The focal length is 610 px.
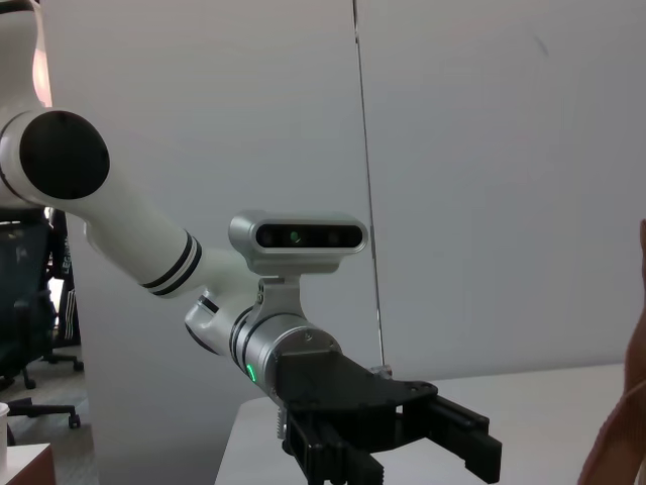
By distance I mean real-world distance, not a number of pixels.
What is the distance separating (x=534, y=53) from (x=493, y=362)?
41.3cm

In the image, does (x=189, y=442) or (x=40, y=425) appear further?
(x=40, y=425)

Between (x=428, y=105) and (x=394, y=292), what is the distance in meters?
0.251

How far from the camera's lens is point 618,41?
2.610 feet

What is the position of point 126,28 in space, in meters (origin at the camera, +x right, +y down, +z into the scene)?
(-0.257, -0.272, 0.779)

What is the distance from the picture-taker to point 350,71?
793 mm

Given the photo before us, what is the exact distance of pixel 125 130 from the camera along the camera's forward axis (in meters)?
0.792

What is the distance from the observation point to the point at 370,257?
2.694 ft

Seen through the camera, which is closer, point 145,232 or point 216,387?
point 145,232

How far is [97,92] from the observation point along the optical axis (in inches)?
30.95

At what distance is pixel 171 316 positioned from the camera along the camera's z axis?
824 mm

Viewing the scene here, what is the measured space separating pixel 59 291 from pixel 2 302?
1.557ft

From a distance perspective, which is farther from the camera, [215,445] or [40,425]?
[40,425]

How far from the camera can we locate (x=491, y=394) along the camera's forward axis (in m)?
0.774

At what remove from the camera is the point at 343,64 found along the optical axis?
79.2cm

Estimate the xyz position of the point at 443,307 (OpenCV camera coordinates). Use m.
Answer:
(0.154, 0.087, 0.831)

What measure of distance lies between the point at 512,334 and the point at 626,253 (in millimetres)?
185

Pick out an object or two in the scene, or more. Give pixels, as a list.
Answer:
- bag [636,404]
